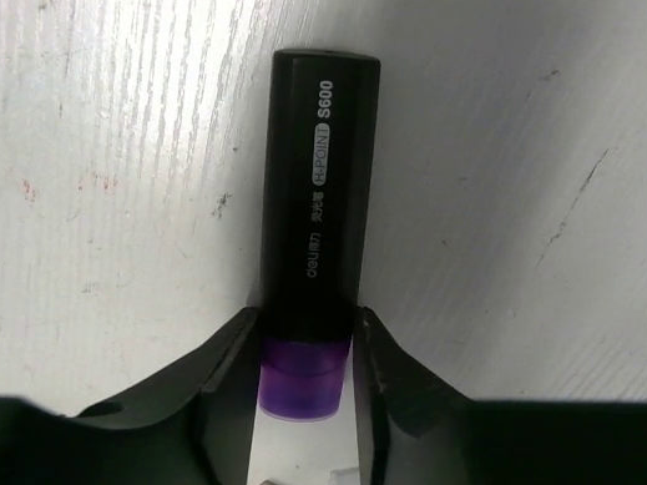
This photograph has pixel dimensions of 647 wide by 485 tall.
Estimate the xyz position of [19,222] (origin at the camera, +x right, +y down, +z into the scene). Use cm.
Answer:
(-8.3, -0.5, 13.3)

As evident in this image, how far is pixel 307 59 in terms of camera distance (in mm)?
107

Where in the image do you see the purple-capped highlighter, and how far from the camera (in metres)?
[316,210], 0.119 metres

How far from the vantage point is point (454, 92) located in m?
0.119

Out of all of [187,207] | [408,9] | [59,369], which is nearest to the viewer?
[408,9]

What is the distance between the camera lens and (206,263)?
5.51 inches

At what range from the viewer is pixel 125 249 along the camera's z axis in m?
0.137

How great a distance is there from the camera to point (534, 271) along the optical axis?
0.143 meters

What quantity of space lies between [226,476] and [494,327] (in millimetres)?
93

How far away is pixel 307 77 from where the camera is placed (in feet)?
0.354

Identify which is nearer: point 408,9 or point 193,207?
point 408,9

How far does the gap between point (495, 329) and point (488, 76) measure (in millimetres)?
77

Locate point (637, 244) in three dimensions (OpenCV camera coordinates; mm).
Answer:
(91, 1, 140)

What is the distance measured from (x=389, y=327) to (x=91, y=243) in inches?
3.57

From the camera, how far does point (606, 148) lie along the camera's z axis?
4.98 inches

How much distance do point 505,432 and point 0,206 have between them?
0.459ft

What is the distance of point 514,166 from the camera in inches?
5.05
